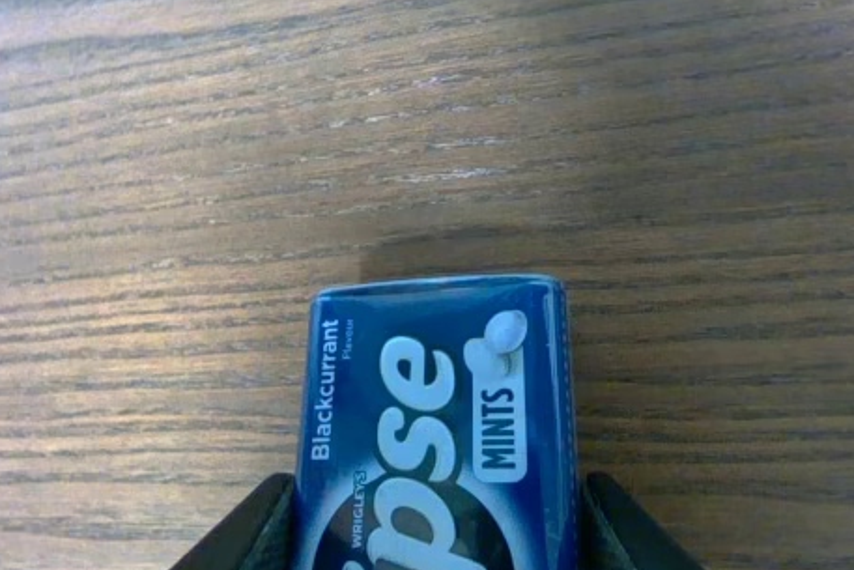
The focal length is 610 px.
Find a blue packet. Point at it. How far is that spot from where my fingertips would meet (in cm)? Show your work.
Where the fingertips would meet: pixel (426, 507), depth: about 9.5 cm
Blue packet: pixel (438, 466), depth: about 7.9 cm
Ahead = object depth - fingertip depth = 7.9 - 9.5 = -1.6 cm
Right of the fingertips: about 0.2 cm
Down from the fingertips: about -1.1 cm
Distance = sqrt(ahead^2 + right^2 + down^2) = sqrt((-1.6)^2 + 0.2^2 + (-1.1)^2) = 2.0 cm
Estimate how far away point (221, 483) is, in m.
0.12
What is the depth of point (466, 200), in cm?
11.4
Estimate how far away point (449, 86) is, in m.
0.12
